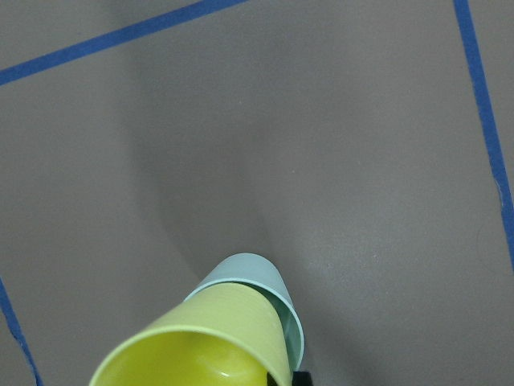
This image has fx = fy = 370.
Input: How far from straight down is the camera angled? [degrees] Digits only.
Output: 9
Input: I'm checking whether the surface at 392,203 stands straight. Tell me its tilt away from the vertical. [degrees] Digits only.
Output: 90
